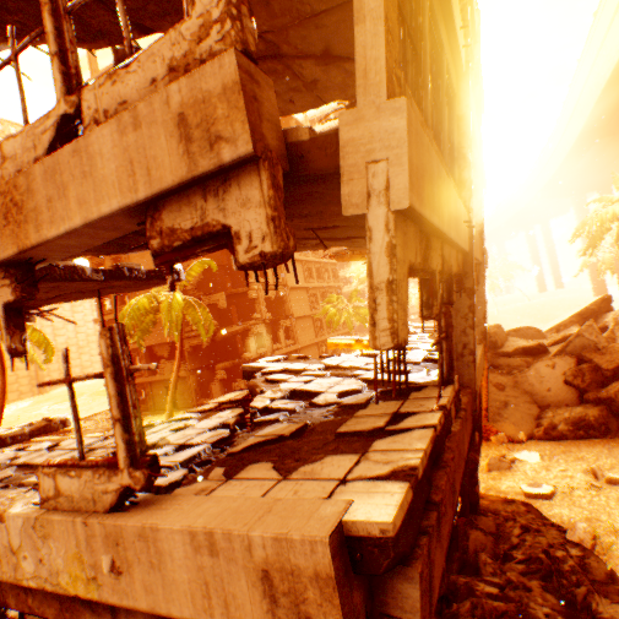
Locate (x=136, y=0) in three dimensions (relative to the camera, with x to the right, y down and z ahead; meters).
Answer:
(-2.11, -3.78, 4.72)

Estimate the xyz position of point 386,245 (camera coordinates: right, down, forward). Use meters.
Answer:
(0.50, -0.42, 2.50)

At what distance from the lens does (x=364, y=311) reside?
37538 mm

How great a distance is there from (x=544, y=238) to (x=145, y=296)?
73352 mm

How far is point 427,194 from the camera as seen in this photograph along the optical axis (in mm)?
3013

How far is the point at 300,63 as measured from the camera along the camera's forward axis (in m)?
6.33

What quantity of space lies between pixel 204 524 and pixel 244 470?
0.95 meters

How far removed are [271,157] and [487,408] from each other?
1117 cm

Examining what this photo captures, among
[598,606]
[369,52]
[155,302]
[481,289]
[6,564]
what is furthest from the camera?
[155,302]

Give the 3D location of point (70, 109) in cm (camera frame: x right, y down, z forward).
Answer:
(-198, -166, 323)

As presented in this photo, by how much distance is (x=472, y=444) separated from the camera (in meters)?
6.95

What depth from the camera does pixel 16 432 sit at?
9529 mm

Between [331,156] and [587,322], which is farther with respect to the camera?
[587,322]

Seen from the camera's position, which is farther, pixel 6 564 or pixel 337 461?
pixel 6 564

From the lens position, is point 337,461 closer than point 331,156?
No

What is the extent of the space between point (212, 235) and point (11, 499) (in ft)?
12.5

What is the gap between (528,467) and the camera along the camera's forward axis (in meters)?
9.29

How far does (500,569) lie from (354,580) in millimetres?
4386

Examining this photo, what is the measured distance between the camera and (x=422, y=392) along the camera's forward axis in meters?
5.23

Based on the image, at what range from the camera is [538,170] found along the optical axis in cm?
4727

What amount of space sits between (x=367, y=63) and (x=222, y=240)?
1493 millimetres

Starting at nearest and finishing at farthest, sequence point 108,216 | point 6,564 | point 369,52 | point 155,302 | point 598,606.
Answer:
point 369,52 < point 108,216 < point 6,564 < point 598,606 < point 155,302

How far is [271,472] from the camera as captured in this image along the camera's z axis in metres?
3.54
